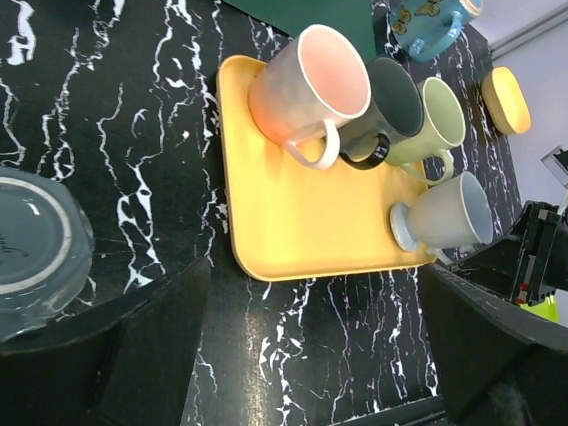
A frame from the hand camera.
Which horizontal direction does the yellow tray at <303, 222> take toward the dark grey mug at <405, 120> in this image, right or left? right
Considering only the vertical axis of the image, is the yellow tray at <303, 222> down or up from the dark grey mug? down
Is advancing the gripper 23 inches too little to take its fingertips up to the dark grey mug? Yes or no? no
